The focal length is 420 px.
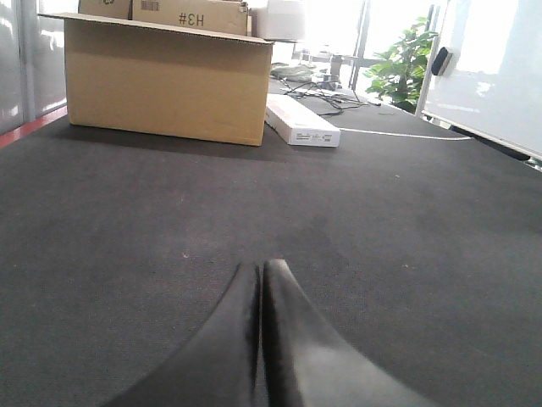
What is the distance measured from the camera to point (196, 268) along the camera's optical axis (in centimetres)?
46.5

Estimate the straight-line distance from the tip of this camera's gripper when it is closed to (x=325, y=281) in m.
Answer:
0.365

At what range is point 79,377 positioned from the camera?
0.308 metres

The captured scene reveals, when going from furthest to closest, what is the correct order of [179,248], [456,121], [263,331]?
1. [456,121]
2. [179,248]
3. [263,331]

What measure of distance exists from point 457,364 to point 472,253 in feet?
0.835

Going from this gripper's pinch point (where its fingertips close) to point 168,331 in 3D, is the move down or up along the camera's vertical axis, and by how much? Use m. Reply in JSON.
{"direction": "down", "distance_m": 0.096}

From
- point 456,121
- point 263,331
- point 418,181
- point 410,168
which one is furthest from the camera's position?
point 456,121

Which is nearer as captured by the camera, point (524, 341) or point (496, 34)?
point (524, 341)

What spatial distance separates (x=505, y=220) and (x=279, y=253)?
1.472 ft

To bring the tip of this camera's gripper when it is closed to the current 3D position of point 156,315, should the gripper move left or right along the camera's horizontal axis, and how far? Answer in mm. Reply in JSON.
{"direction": "left", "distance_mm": 98}

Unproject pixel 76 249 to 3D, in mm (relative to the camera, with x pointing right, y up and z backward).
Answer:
(-210, -72, -472)

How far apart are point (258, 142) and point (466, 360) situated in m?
0.701

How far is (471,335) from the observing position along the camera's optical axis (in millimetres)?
412

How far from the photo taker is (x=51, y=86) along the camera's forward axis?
1115 millimetres

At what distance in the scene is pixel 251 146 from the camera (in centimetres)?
99.9

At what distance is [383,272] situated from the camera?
1.663ft

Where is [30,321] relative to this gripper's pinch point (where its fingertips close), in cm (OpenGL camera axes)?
(-19.7, -8.5, -23.5)

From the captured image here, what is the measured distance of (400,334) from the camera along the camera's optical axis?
40.0 centimetres

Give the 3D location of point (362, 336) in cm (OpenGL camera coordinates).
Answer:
(9.2, -13.9, -39.0)

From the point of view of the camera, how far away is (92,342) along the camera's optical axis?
1.125ft

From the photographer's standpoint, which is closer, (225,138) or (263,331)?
(263,331)

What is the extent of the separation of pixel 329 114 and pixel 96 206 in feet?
3.728

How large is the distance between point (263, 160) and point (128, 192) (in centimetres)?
33.6

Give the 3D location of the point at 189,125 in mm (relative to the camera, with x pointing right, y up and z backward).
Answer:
(-173, 140, -976)

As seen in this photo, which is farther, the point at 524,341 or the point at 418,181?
the point at 418,181

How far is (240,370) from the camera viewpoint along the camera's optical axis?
0.219ft

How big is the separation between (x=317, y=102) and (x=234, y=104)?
3.330 feet
